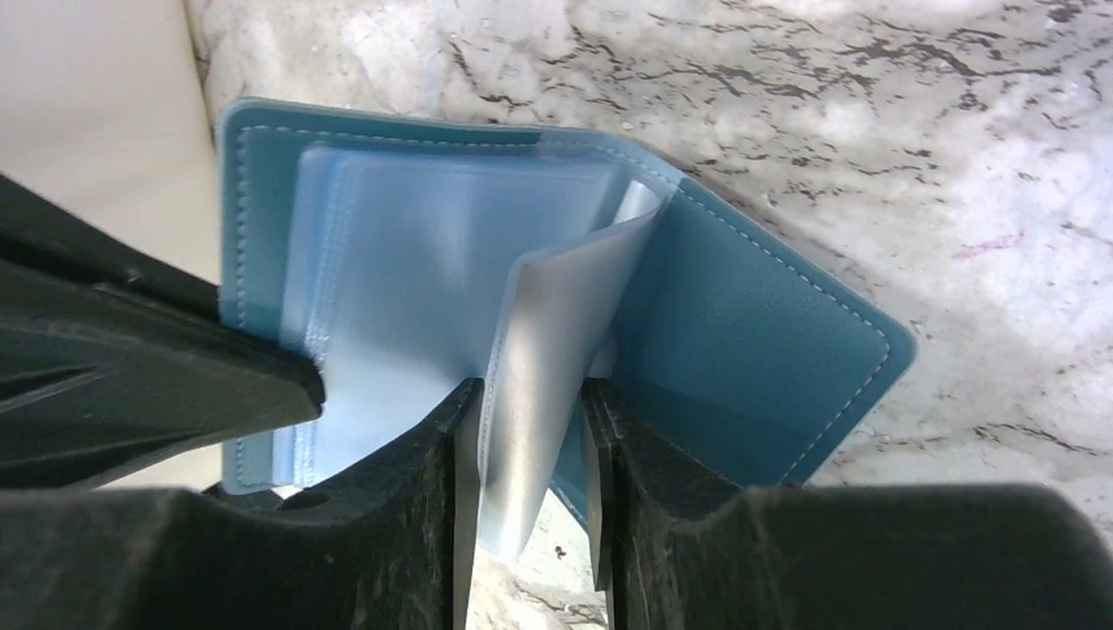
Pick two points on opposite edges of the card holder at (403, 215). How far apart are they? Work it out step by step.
Physical span ≈ 14.0 cm
Edges: (222, 312), (898, 376)
Span in the image = √((898 - 222)² + (376 - 312)²) = 679 px
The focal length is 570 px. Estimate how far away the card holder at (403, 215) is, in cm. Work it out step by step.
Depth = focal length · physical span / span in the image = 570 · 14.0 / 679 = 11.8 cm
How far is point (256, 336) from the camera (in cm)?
12.0
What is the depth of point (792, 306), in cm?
12.1
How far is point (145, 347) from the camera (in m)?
0.103
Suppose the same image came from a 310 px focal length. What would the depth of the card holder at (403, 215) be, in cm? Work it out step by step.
Depth = focal length · physical span / span in the image = 310 · 14.0 / 679 = 6.4 cm
